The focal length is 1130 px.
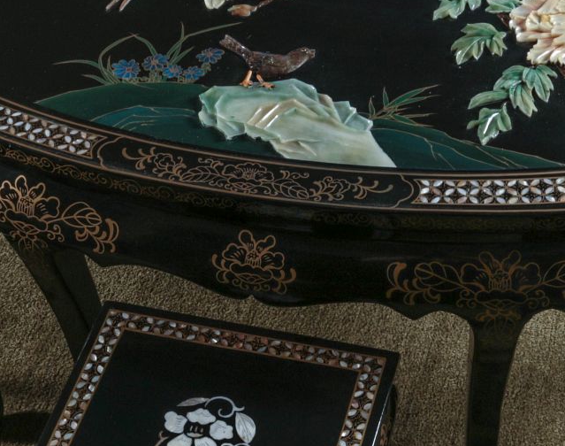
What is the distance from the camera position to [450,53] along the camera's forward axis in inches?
55.4

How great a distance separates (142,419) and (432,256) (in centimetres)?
39

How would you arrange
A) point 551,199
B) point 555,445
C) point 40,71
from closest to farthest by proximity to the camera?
point 551,199
point 40,71
point 555,445

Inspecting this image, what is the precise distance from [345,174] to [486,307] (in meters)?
0.22

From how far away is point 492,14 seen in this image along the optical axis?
57.3 inches

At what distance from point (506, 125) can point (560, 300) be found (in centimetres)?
22

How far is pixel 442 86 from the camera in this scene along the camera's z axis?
1371mm

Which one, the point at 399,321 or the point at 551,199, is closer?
the point at 551,199

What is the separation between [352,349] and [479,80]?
365 mm

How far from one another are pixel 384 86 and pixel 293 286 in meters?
0.28

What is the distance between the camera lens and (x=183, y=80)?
1.41 meters

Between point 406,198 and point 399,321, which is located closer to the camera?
point 406,198

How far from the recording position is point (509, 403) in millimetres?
1817

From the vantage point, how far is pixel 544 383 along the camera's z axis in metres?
1.84

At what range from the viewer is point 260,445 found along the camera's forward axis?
1299mm

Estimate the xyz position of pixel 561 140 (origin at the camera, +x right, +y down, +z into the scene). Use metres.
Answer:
(0.32, -0.10, 1.29)

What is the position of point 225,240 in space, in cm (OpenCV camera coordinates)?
(-7, 2, 130)

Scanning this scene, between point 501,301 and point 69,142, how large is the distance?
0.53m

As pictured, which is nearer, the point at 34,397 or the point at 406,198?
the point at 406,198

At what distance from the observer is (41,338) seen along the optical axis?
1975mm

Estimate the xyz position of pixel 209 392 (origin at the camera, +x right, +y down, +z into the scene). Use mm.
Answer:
(-87, 203, 1349)

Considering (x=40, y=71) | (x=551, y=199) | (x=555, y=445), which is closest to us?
(x=551, y=199)

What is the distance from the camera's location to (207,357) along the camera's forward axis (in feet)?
4.54
